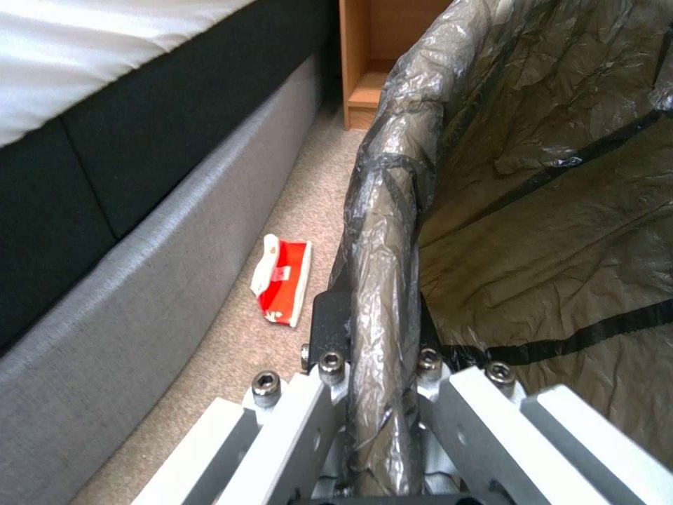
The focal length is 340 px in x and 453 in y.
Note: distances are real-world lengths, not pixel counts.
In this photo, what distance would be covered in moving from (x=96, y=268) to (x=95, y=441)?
171 millimetres

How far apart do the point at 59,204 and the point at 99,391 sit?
0.177 metres

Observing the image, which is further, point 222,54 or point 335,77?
point 335,77

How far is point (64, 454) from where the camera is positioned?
0.399m

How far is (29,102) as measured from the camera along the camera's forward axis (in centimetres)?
30.9

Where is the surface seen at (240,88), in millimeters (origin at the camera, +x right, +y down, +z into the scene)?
(-168, -223, 607)

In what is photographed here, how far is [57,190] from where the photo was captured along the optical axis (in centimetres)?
35.0

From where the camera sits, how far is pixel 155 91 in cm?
44.0

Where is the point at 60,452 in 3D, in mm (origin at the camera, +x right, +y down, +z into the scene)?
(-320, 172, 395)

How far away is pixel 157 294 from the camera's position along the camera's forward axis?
463mm

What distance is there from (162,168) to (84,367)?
0.211 metres

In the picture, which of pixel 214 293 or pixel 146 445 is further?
pixel 214 293

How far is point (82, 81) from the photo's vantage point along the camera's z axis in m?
0.351

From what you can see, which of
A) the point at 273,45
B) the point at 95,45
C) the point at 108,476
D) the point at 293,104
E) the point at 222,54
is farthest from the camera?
the point at 293,104

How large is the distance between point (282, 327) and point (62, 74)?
1.252ft

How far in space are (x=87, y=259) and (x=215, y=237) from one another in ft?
0.647

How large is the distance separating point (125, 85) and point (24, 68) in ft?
0.349

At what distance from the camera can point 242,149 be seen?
61.5 cm

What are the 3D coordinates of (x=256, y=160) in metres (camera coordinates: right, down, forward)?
(-0.156, -0.141, 0.674)

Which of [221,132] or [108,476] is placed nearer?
[108,476]

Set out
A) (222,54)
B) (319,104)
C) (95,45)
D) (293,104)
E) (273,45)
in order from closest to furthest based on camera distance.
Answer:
1. (95,45)
2. (222,54)
3. (273,45)
4. (293,104)
5. (319,104)

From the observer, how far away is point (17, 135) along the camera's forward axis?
30.8 centimetres

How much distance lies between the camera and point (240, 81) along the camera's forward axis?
603mm
